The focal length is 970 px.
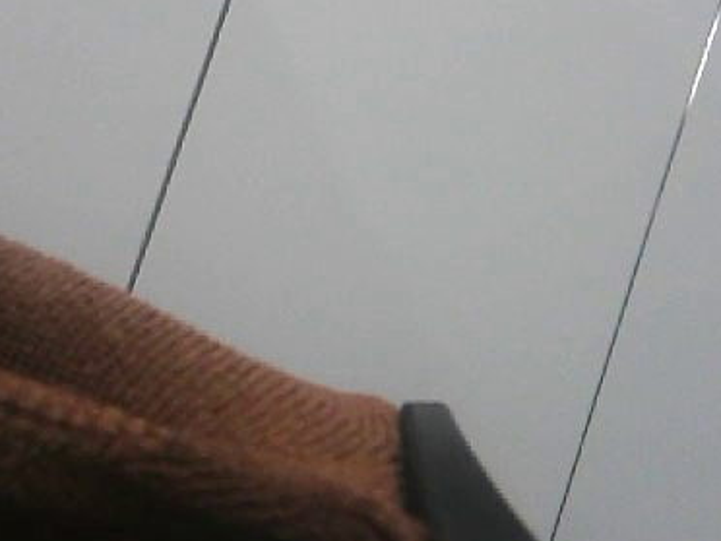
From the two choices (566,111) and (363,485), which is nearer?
(363,485)

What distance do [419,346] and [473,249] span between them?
6.2 centimetres

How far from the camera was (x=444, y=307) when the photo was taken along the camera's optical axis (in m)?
0.539

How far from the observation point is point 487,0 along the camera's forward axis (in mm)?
531

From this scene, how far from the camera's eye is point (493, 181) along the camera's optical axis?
1.756 ft

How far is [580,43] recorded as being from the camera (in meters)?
0.532

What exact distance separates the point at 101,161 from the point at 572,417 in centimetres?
29.6

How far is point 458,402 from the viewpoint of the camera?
21.31 inches

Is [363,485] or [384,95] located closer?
[363,485]

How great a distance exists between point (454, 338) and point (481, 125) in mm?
120

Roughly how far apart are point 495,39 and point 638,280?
0.511 feet

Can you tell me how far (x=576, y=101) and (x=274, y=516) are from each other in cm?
48.1

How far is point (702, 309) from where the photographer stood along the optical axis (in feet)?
1.764

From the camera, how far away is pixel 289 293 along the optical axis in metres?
0.541

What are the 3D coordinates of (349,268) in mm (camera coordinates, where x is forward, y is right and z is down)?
(539, -6, -1)

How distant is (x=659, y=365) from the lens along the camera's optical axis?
539 mm

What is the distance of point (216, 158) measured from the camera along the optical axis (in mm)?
537

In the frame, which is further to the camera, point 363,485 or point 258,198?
point 258,198

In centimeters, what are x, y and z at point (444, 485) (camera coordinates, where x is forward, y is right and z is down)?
(9.5, 0.8, 2.1)

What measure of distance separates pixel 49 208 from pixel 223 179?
9.7 centimetres

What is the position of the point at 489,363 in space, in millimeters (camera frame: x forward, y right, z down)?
(540, 72, 52)
